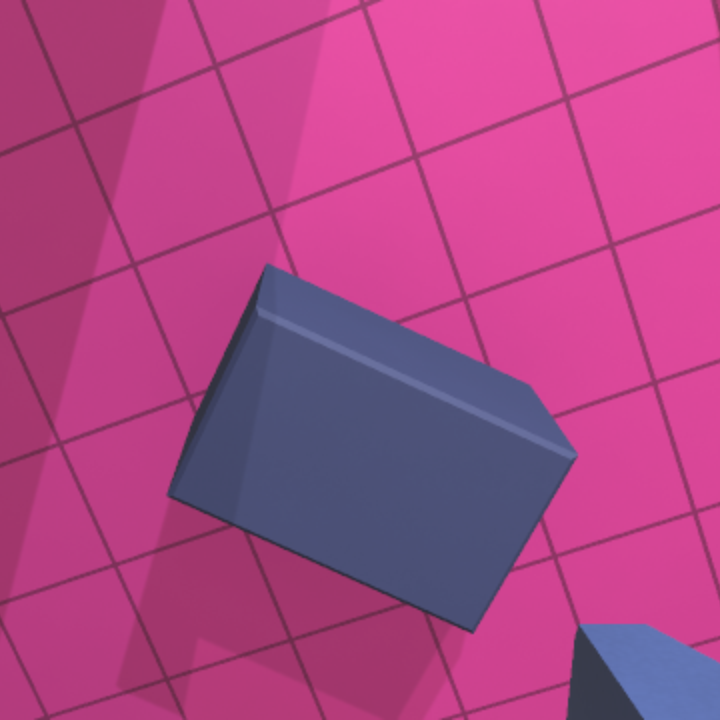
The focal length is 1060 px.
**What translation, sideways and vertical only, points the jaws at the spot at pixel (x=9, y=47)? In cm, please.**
left: 3.4 cm; up: 6.3 cm

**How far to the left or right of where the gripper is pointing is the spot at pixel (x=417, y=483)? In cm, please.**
right: 4.2 cm

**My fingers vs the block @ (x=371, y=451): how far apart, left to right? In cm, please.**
right: 3.4 cm

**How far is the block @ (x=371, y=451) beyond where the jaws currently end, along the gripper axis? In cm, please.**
approx. 7.7 cm

